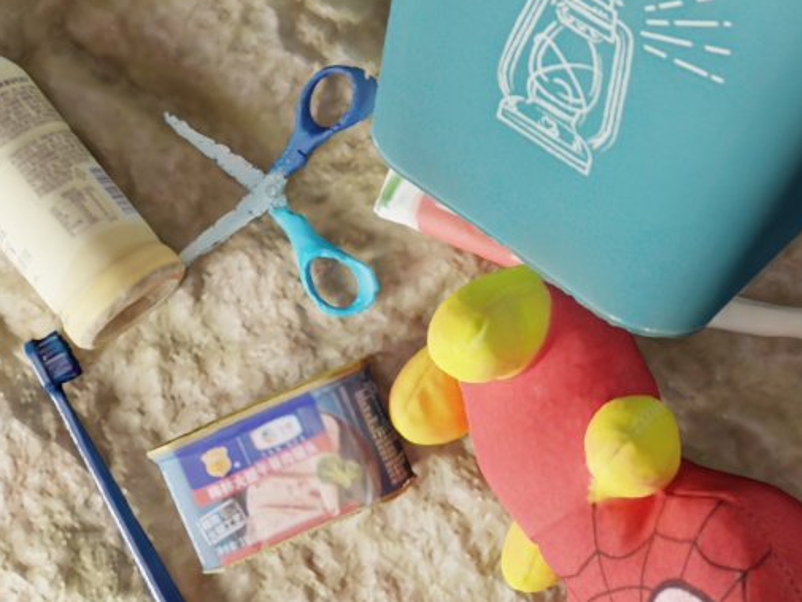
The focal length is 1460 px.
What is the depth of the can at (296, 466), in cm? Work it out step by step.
Opposite edges: (179, 515), (392, 425)
True size ≈ 9.8 cm
Apparent size = √((392 - 179)² + (515 - 425)²) = 231 px
Depth = focal length · true size / apparent size = 1460 · 9.8 / 231 = 61.9 cm
